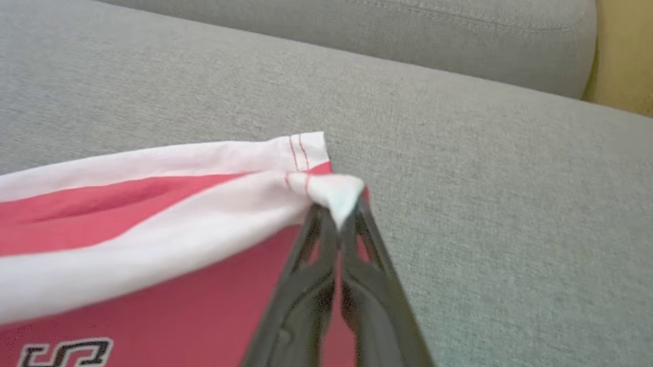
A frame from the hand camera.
| the point at (x=645, y=301) z distance from camera | 16.7 centimetres |
| sensor-to-point at (x=283, y=103) distance | 23.7 centimetres |
| farther of the point at (x=152, y=89) and the point at (x=40, y=218) | the point at (x=152, y=89) |
| the point at (x=607, y=162) or the point at (x=375, y=81) nearer camera | the point at (x=607, y=162) |
| the point at (x=143, y=208) depth | 17.6 centimetres |
| distance the point at (x=40, y=218) to the point at (x=143, y=208) | 4.5 centimetres |
| the point at (x=375, y=81) / the point at (x=283, y=103) distance | 5.8 centimetres |
